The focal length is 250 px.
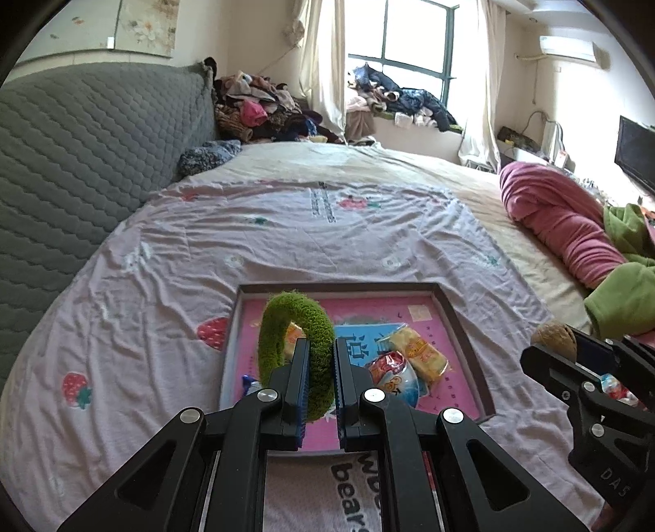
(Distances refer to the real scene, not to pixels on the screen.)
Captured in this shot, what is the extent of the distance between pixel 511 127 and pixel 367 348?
338.1cm

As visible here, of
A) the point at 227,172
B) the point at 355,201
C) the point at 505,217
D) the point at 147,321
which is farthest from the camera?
the point at 227,172

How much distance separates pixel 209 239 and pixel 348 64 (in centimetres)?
286.5

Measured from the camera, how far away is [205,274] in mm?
389

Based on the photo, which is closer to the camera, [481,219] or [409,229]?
[409,229]

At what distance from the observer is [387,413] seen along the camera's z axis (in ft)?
0.228

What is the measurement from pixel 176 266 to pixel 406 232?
460 millimetres

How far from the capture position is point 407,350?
278mm

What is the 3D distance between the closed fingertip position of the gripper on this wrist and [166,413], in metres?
0.227

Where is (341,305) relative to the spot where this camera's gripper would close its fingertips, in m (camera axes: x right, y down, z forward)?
(0.025, 0.000, 0.228)

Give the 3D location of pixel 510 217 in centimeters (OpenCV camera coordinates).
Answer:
(67.1, -22.6, 70.9)

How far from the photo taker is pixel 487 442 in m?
0.050

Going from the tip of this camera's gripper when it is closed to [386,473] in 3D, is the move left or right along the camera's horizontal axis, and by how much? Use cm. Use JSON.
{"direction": "right", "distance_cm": 1.6}

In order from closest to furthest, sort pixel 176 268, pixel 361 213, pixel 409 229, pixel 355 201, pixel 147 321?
pixel 147 321
pixel 176 268
pixel 409 229
pixel 361 213
pixel 355 201

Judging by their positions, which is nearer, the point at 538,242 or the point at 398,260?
the point at 398,260

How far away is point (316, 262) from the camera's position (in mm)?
425

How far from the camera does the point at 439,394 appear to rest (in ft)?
0.847

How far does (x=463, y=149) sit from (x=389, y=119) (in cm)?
94.1

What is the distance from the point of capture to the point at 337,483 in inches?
7.36

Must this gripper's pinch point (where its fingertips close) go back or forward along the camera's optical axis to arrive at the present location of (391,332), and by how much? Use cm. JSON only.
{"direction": "forward", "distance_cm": 19.9}

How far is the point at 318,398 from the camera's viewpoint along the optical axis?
4.44 inches

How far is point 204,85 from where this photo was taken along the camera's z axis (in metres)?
1.014

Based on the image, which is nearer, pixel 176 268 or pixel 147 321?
pixel 147 321

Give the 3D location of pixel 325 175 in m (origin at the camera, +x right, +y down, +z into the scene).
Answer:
(0.007, -0.368, 0.833)

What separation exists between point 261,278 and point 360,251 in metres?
0.182

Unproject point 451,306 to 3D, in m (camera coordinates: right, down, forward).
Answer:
(0.185, 0.037, 0.331)

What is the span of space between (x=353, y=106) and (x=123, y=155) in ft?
6.905
